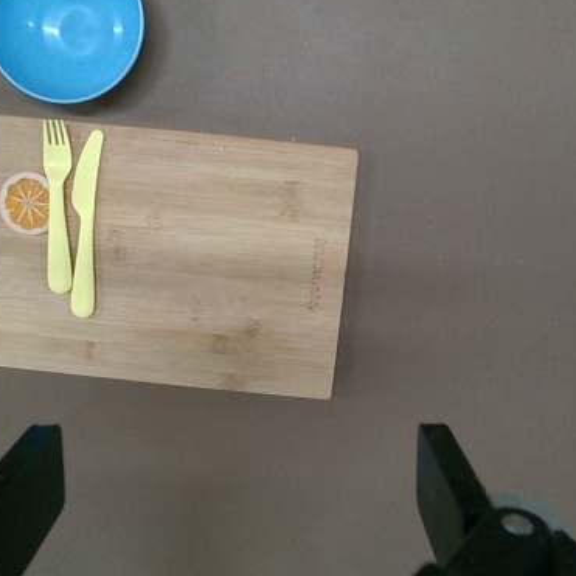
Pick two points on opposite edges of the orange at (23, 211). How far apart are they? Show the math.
True size ≈ 5.6 cm
Edge pixels: (23, 173), (23, 233)
Size in pixels = 233 - 173 = 60 px
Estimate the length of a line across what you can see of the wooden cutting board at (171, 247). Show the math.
True size ≈ 23.7 cm
Edge pixels: (158, 383), (183, 132)
Size in pixels = √((183 - 158)² + (383 - 132)²) = 252 px
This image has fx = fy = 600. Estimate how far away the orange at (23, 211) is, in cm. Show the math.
Distance = focal length × true size / size in pixels = 600 × 5.6 / 60 = 56.0 cm
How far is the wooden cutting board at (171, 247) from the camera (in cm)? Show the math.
Distance = focal length × true size / size in pixels = 600 × 23.7 / 252 = 56.4 cm
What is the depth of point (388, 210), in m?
0.56
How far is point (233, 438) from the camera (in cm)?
58.7
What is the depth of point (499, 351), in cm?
57.5
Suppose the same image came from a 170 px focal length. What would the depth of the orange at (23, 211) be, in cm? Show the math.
Distance = focal length × true size / size in pixels = 170 × 5.6 / 60 = 15.9 cm
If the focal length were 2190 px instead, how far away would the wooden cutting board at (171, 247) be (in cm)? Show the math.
Distance = focal length × true size / size in pixels = 2190 × 23.7 / 252 = 206.0 cm
